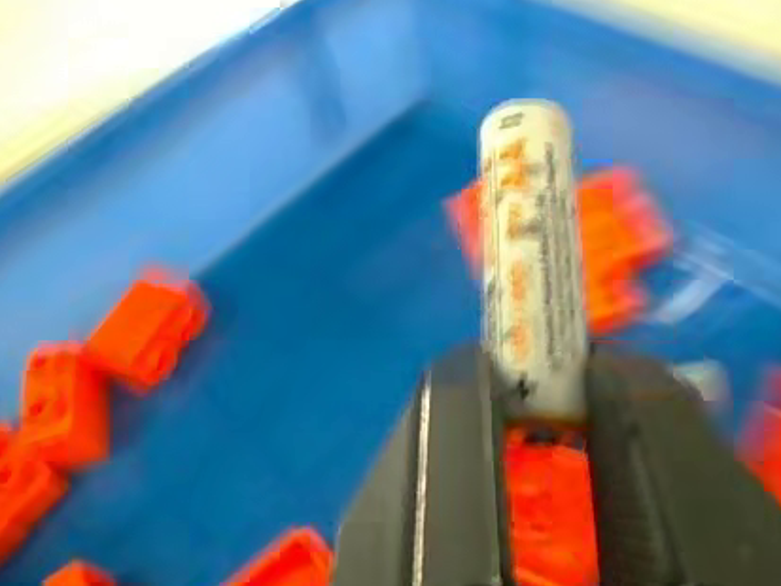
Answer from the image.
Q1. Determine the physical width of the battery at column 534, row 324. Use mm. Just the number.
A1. 13

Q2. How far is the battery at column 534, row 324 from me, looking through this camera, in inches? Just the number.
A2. 4

